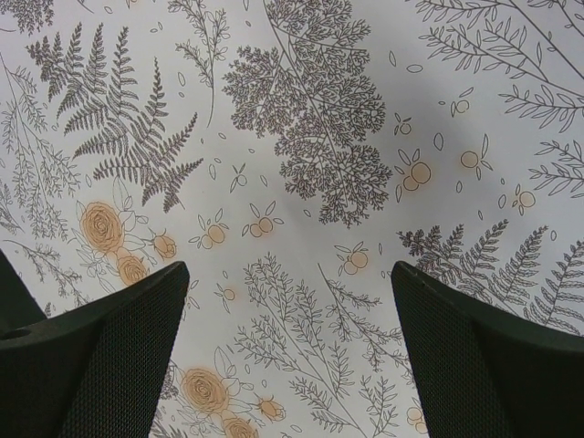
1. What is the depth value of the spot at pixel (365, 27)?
The distance from the camera to the spot at pixel (365, 27) is 18.2 centimetres.
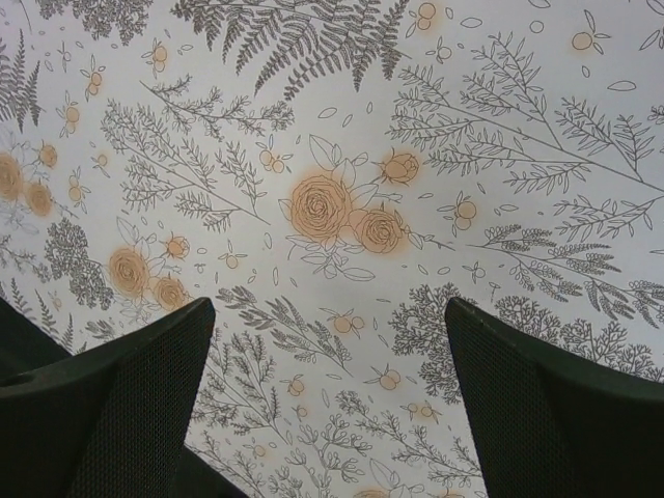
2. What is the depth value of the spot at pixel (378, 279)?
The distance from the camera to the spot at pixel (378, 279) is 25.5 centimetres.
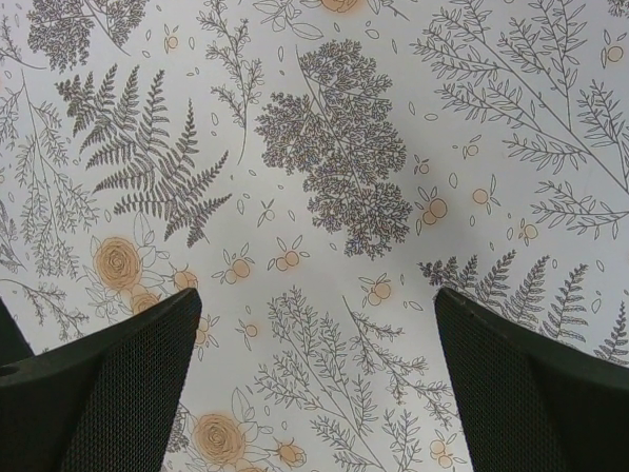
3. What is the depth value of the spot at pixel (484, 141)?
The distance from the camera to the spot at pixel (484, 141) is 23.1 centimetres.
